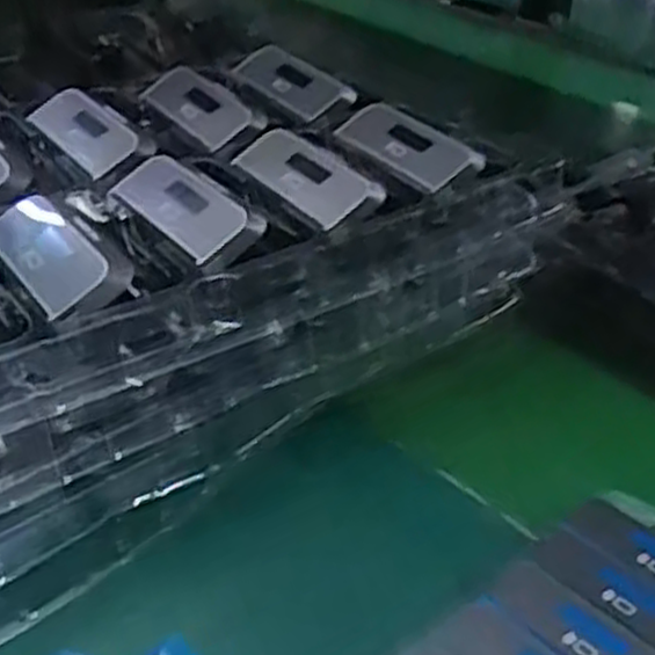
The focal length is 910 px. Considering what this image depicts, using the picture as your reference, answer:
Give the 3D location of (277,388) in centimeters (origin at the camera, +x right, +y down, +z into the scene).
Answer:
(-2.0, 2.5, 37.1)

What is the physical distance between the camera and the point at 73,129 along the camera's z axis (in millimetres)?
426

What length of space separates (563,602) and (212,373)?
6.07 inches

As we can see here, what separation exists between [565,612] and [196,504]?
5.99 inches

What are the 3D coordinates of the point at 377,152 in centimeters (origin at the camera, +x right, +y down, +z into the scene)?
(2.3, -8.1, 42.3)

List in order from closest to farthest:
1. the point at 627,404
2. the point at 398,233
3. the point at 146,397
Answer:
the point at 146,397 → the point at 398,233 → the point at 627,404

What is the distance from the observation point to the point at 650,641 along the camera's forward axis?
0.325 m

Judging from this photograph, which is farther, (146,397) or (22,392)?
(146,397)

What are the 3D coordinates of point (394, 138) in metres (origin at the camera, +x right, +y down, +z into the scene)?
(0.031, -0.088, 0.424)

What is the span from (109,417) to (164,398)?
24mm

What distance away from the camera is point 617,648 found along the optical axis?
32.2 cm

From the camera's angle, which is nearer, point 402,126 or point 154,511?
point 154,511

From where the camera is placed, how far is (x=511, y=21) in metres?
1.057

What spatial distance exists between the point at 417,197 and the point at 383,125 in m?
0.063

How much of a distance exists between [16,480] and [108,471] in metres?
0.039

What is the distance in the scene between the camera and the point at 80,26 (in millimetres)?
550

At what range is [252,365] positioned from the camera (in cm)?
36.1

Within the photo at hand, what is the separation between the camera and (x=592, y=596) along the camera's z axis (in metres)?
0.337

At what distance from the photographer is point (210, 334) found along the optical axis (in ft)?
1.091

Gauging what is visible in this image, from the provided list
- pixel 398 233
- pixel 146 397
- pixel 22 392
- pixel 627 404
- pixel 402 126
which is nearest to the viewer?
pixel 22 392

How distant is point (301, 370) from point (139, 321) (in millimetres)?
77

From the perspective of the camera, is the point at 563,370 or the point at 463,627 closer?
the point at 463,627

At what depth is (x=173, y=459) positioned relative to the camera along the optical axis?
354mm
